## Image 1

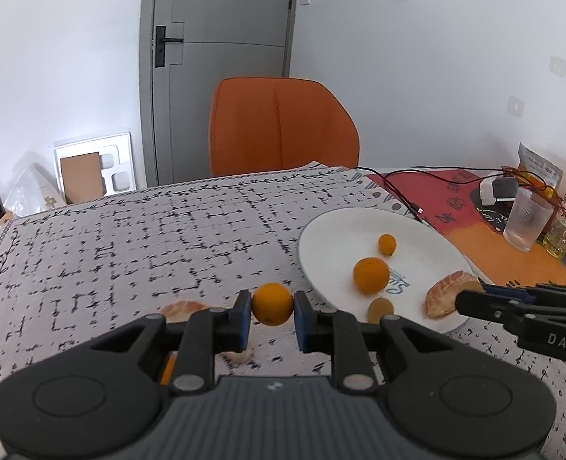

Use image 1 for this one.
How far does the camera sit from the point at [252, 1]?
about 49.4 in

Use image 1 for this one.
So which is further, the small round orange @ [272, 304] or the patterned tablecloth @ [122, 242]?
the patterned tablecloth

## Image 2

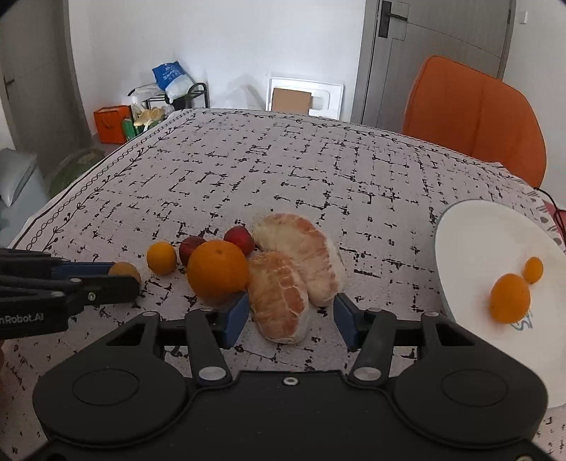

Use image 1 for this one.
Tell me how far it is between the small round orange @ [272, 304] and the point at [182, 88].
about 62.3 in

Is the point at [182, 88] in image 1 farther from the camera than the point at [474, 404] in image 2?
yes

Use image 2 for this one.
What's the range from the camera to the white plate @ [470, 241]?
about 7.8 in

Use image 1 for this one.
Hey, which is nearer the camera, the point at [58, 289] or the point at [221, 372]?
the point at [221, 372]

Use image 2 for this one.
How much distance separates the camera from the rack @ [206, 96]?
about 64.6 in

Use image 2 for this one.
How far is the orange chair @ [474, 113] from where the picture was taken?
about 20.5 in

